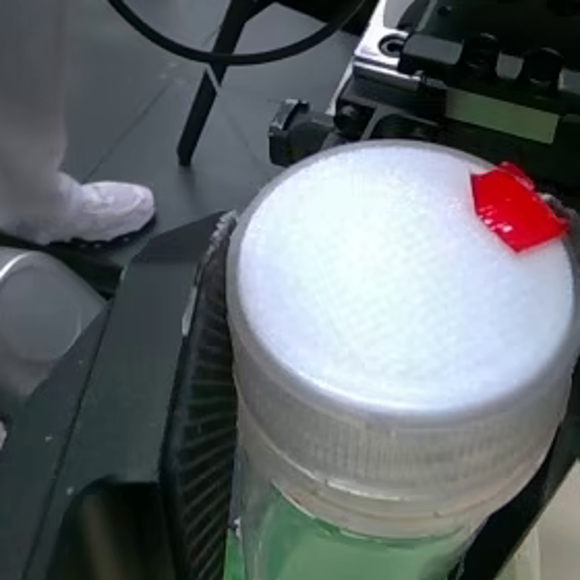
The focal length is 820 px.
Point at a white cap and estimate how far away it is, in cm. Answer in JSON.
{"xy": [409, 346], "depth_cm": 7.8}
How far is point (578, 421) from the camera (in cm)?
8.3
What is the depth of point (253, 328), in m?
0.079
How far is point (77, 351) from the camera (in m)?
0.071
